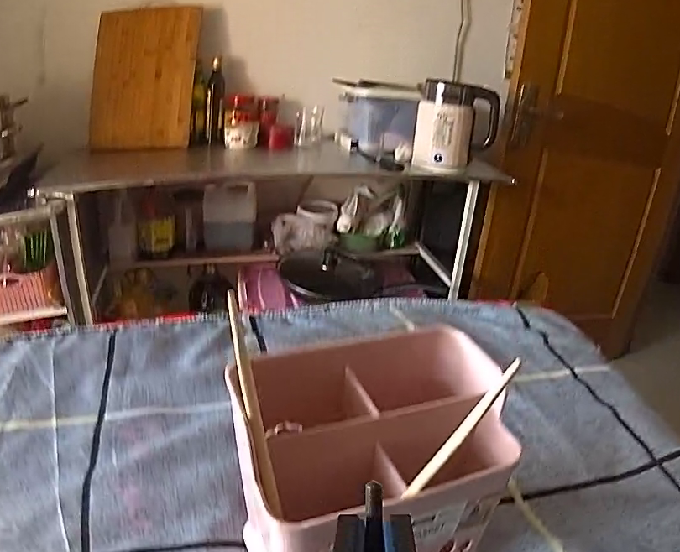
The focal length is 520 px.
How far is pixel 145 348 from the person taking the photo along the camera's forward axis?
0.517 meters

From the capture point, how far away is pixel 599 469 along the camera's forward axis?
15.43 inches

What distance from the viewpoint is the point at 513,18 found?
5.192 ft

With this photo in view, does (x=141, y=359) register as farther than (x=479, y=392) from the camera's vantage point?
Yes

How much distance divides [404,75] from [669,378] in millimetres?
1598

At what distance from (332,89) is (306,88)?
0.274 ft

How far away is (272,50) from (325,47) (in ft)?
0.528

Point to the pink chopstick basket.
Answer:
(384, 481)

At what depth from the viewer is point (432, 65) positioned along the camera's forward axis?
160.5cm

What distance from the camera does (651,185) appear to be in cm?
156.8

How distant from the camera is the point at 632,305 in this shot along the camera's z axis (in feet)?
5.878

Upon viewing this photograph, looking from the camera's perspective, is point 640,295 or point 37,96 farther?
point 640,295

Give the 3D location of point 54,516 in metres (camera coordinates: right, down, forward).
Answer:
(-0.219, 0.164, 0.312)

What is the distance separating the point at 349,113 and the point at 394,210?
0.346m

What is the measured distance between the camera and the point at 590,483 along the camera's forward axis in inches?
14.76

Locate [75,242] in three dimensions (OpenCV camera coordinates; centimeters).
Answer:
(-63.4, -10.9, 113.4)

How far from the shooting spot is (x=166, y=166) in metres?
1.239

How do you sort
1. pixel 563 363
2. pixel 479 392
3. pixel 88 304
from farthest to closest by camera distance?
1. pixel 88 304
2. pixel 563 363
3. pixel 479 392
